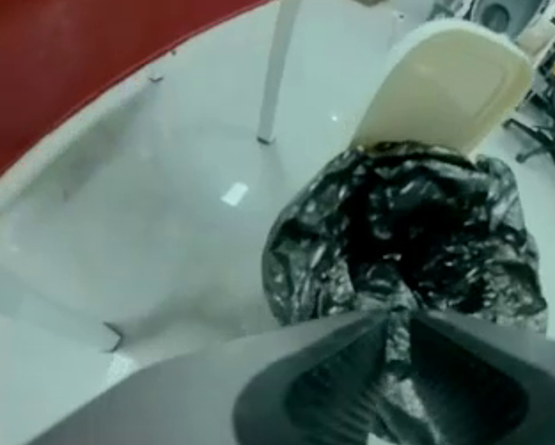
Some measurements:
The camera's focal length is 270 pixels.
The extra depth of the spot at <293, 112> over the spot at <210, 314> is 36.7 centimeters.
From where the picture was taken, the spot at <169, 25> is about 24.3 centimeters away.
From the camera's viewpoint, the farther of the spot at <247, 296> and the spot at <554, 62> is the spot at <554, 62>.
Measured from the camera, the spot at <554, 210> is 96.1 centimeters away.
